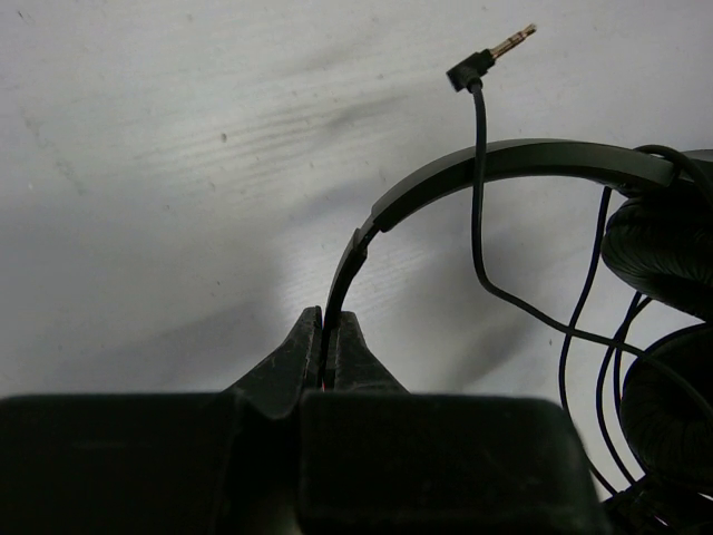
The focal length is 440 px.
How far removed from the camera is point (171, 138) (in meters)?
0.159

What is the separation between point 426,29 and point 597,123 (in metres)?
0.116

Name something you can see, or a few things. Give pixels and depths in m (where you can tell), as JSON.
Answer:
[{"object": "cord", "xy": [477, 239]}, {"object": "thin headband", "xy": [468, 172], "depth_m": 0.113}, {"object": "ear cups", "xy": [667, 246], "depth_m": 0.121}, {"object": "free gold jack plug", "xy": [490, 57]}]

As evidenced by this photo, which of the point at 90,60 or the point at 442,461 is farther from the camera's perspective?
the point at 90,60

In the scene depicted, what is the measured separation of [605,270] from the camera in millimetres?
259

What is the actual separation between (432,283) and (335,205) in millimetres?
63

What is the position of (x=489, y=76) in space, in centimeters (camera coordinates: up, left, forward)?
(9.3, -6.8, 20.7)

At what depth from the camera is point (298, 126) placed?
17.6 centimetres

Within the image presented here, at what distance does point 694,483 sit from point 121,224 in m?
0.221

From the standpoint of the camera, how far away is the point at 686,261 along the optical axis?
119mm

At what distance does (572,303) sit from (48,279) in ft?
0.841

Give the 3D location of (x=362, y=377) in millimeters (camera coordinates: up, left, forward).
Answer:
(-21, -3, 88)

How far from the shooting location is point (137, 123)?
0.155 m

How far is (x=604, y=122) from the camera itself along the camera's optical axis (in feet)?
0.788

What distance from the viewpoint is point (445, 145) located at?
204 millimetres

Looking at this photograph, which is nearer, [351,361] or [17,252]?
[351,361]

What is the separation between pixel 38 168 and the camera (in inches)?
5.73

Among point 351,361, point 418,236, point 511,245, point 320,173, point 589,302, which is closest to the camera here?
point 351,361
